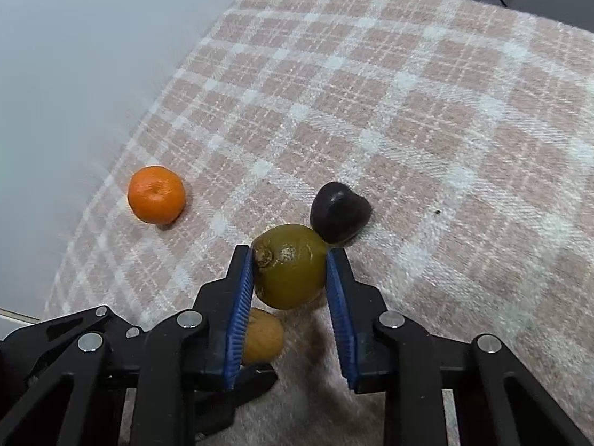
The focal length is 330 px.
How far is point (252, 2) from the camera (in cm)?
27.1
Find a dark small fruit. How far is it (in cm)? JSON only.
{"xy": [341, 213], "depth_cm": 12.7}
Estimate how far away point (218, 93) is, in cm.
23.7
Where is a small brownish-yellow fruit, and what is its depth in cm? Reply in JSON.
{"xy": [263, 336], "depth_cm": 11.3}
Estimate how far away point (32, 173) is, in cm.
23.2
